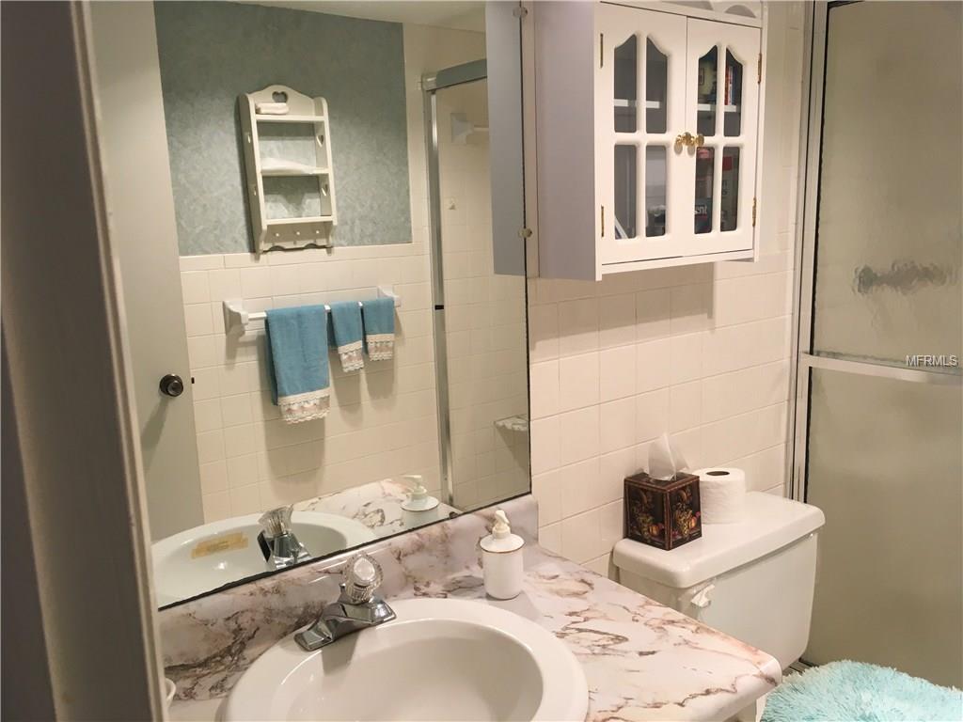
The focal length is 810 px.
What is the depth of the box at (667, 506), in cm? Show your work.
Opposite edges: (676, 473), (676, 548)
Physical span ≈ 15.6 cm
Span in the image = 548 - 473 = 75 px
Depth = focal length · physical span / span in the image = 810 · 15.6 / 75 = 168.5 cm
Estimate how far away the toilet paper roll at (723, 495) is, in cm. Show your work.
Opposite edges: (720, 467), (720, 523)
Physical span ≈ 12.6 cm
Span in the image = 523 - 467 = 56 px
Depth = focal length · physical span / span in the image = 810 · 12.6 / 56 = 182.2 cm
